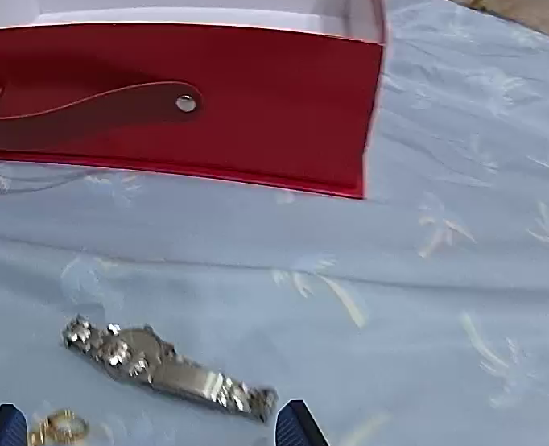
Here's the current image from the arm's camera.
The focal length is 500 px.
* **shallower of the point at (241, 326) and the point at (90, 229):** the point at (241, 326)
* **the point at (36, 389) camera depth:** 16.3 cm
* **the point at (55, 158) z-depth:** 28.6 cm
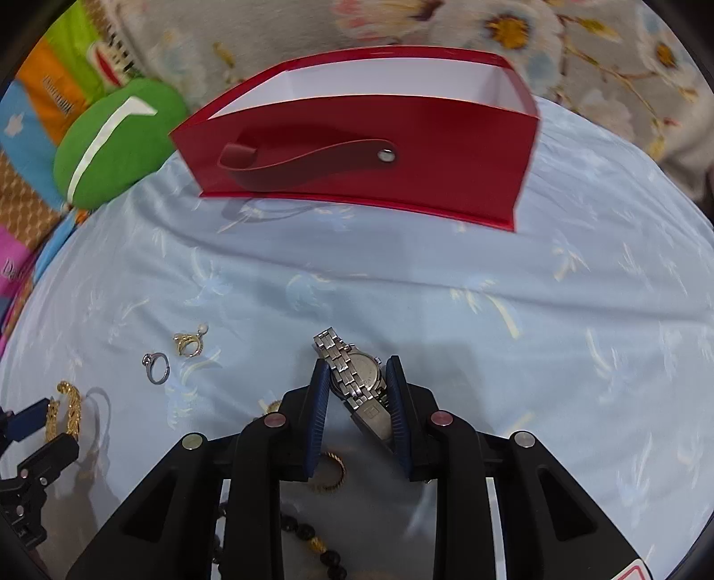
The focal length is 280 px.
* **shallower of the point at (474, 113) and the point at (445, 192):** the point at (474, 113)
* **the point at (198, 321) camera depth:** 15.5 cm
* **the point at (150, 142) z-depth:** 38.4 cm
